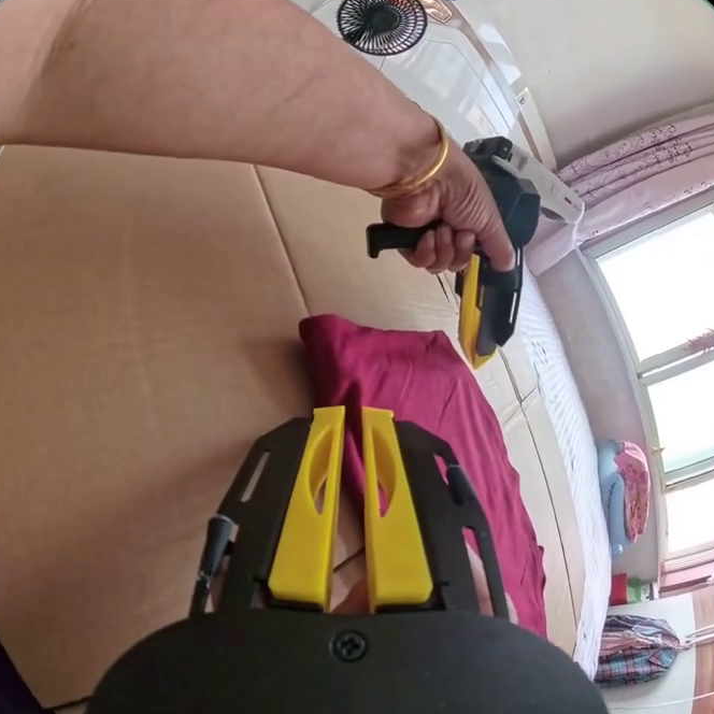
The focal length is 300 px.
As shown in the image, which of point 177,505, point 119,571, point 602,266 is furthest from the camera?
point 602,266

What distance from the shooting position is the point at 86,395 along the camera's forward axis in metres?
0.156

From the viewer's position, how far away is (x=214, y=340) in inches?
9.67

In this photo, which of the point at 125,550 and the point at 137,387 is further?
the point at 137,387

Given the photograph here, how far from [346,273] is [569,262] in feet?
12.225

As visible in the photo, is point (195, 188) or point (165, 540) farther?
point (195, 188)

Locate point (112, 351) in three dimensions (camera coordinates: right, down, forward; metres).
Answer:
(-0.180, -0.012, 0.181)

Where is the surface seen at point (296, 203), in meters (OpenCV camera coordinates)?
(-0.087, -0.230, 0.421)

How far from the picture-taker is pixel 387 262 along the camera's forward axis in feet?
1.736

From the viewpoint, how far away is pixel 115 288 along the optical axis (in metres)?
0.199

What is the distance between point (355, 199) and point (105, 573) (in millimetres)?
649

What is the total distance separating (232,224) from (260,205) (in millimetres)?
66

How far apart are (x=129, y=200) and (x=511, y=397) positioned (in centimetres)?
87.5

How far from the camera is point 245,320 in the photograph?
10.87 inches

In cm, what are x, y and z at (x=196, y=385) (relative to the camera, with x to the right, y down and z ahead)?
(-12.6, 1.9, 21.8)

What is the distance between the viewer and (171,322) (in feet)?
0.734

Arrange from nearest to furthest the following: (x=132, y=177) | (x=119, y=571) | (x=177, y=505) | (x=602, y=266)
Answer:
(x=119, y=571) < (x=177, y=505) < (x=132, y=177) < (x=602, y=266)

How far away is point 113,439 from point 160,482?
0.045 metres

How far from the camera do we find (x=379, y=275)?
1.607 ft

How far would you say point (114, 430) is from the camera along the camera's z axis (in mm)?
161

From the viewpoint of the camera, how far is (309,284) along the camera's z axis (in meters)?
0.362

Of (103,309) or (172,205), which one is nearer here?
(103,309)

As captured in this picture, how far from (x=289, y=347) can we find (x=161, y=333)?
0.124m
